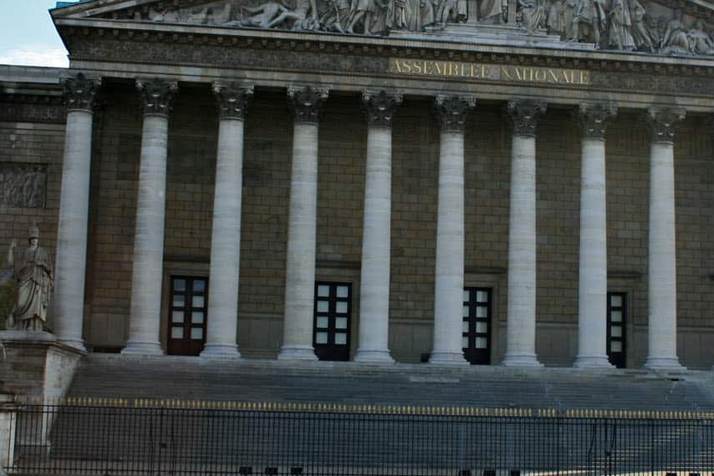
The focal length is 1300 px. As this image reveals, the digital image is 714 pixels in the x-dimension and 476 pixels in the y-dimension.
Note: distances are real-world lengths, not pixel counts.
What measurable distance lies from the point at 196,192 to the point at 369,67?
24.9 feet

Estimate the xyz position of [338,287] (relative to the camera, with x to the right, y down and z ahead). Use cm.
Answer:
(-62, 167, 4426)

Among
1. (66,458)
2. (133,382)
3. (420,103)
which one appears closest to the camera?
(66,458)

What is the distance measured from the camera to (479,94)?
135ft

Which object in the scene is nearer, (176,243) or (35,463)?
(35,463)

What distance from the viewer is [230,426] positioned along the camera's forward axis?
31.3 m

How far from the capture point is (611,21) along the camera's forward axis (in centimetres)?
4202

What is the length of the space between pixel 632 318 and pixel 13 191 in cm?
2184

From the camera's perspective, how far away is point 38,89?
46227 millimetres

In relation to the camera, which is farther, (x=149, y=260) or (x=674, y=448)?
(x=149, y=260)

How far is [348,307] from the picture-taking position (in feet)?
145

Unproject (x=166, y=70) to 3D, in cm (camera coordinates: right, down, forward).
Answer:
(-589, -519, 4073)

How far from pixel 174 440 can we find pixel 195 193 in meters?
17.4

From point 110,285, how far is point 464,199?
12.0m

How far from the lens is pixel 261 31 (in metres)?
40.5

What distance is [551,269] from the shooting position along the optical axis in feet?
146

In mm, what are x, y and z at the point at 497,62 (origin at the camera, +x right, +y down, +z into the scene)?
(4474, -5597, 41352)

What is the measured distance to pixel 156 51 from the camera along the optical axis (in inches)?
1606

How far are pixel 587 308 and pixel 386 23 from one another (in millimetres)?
11027

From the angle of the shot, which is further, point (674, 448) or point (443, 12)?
point (443, 12)

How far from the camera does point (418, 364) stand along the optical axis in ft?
132

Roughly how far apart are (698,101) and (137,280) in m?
18.8

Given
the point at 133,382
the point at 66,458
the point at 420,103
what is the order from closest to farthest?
1. the point at 66,458
2. the point at 133,382
3. the point at 420,103
